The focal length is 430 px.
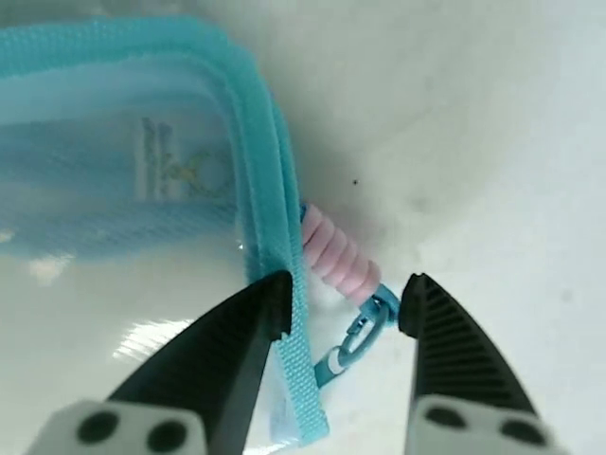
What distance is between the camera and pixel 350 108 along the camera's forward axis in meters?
0.153

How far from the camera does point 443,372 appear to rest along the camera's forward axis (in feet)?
0.301

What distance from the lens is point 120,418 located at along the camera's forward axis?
0.074m

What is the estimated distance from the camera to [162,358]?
96 mm

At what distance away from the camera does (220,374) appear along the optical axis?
0.094 meters

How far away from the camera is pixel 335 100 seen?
0.151 meters

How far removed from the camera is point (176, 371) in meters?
0.093

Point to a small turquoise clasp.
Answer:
[365, 327]

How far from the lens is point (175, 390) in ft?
0.290
